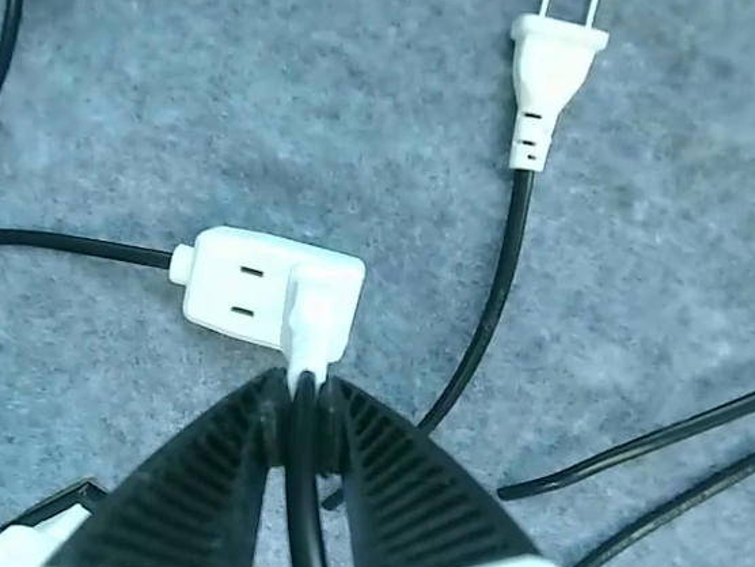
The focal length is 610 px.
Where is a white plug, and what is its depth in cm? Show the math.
Position in the image: (556, 49)
Edges: (515, 50), (581, 84)
Apparent size = √((581 - 515)² + (84 - 50)²) = 74 px
Physical size ≈ 2.0 cm
Depth = focal length × physical size / apparent size = 610 × 2.0 / 74 = 16.5 cm
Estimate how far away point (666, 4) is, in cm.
16.7
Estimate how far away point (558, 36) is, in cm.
16.4
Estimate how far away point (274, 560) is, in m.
0.211
